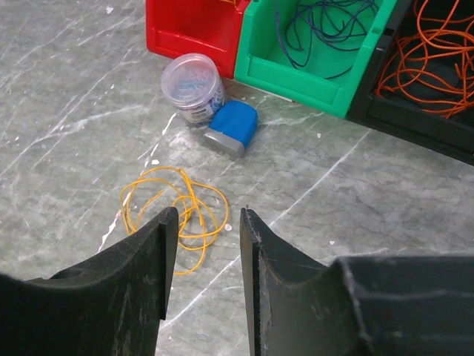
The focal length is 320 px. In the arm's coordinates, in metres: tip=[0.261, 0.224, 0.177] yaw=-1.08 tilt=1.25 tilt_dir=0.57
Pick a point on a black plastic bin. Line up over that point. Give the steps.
Black plastic bin: at (472, 136)
Spot straight below the gripper: (254, 259)
Gap right in the picture ≈ 0.184 m
Gap up in the picture ≈ 0.086 m
Picture right, in the arm's axes = (cos(yaw), sin(yaw)) = (cos(-1.08), sin(-1.08)) = (0.471, -0.882)
Picture up, in the arm's axes = (-sin(yaw), cos(yaw)) = (0.882, 0.471)
Move = gap right × picture right + gap up × picture up = 0.184 × (0.471, -0.882) + 0.086 × (0.882, 0.471) = (0.163, -0.122) m
Target = tip + move = (0.261, 0.224) + (0.163, -0.122) = (0.424, 0.102) m
Distance to move = √(0.163² + (-0.122)²) = 0.204 m
Already lined up (within 0.02 m)? 0.204 ≥ 0.02, so no
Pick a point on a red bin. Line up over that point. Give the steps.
Red bin: at (194, 26)
Spot straight below the gripper: (254, 259)
Gap right in the picture ≈ -0.065 m
Gap up in the picture ≈ 0.291 m
Picture right, in the arm's axes = (cos(yaw), sin(yaw)) = (cos(-1.08), sin(-1.08)) = (0.471, -0.882)
Picture up, in the arm's axes = (-sin(yaw), cos(yaw)) = (0.882, 0.471)
Move = gap right × picture right + gap up × picture up = -0.065 × (0.471, -0.882) + 0.291 × (0.882, 0.471) = (0.226, 0.194) m
Target = tip + move = (0.261, 0.224) + (0.226, 0.194) = (0.487, 0.418) m
Distance to move = √(0.226² + 0.194²) = 0.298 m
Already lined up (within 0.02 m)? 0.298 ≥ 0.02, so no
